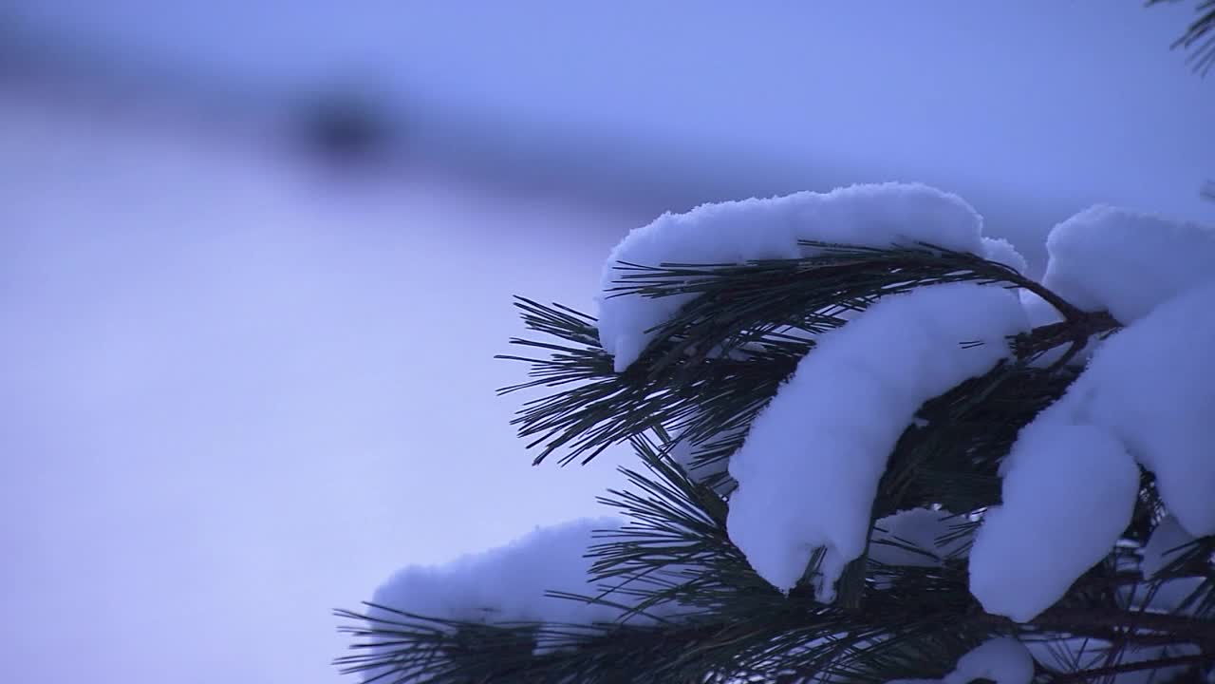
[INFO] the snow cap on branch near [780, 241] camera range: 46.2cm
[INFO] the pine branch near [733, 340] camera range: 46.1cm
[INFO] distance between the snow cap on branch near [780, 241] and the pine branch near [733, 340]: 4.4cm
